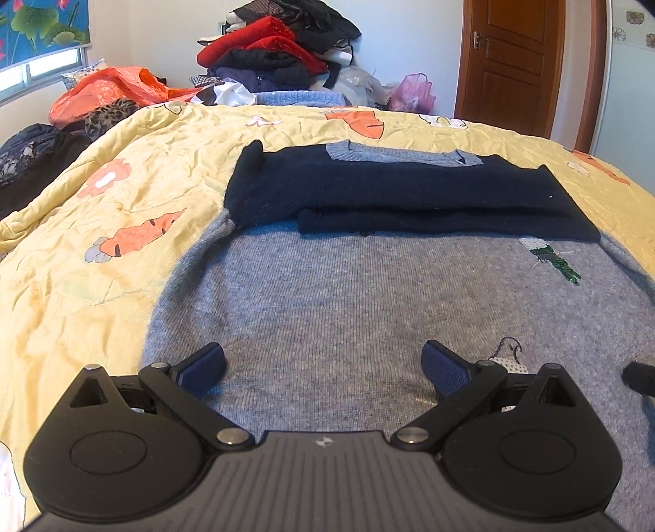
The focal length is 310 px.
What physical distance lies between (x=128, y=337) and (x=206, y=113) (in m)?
0.519

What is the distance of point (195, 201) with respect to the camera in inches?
10.22

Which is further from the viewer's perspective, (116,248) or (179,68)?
(179,68)

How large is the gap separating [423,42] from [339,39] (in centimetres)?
67.0

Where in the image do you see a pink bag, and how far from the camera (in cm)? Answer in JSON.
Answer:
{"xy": [414, 92], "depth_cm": 163.7}

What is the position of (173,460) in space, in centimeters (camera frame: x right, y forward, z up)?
(-3.0, 4.7, -3.7)

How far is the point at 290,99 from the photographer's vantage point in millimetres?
718

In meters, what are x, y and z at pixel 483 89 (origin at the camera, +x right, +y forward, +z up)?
(1.193, 1.739, 1.350)

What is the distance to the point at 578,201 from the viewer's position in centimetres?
29.5

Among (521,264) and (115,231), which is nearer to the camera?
(521,264)

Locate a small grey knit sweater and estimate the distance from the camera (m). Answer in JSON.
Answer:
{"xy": [328, 295], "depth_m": 0.172}

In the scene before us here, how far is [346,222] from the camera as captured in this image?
0.217 meters

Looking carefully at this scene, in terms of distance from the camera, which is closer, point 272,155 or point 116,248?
point 116,248

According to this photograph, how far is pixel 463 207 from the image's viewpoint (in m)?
0.232

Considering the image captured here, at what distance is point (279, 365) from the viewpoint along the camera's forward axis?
0.138 meters

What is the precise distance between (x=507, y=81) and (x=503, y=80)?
3.5 centimetres

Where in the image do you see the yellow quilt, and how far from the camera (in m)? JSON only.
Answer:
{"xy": [102, 213], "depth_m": 0.256}

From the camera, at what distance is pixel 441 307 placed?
16.4cm

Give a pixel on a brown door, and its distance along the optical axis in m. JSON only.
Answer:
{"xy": [512, 61], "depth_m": 1.544}

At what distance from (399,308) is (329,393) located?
0.063 metres

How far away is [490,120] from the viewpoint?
74.09 inches
